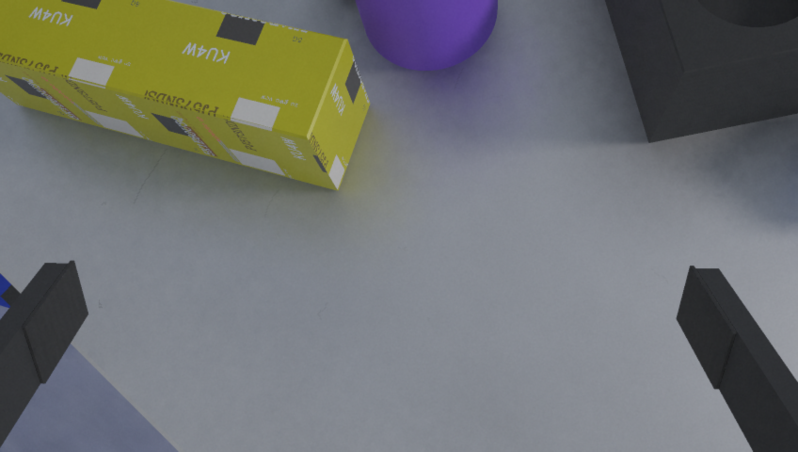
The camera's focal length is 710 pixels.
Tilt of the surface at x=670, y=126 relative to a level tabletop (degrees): 90
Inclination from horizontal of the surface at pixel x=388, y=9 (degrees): 89
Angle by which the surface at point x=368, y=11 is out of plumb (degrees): 1
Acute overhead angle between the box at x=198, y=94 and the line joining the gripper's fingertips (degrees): 18
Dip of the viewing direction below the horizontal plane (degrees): 71
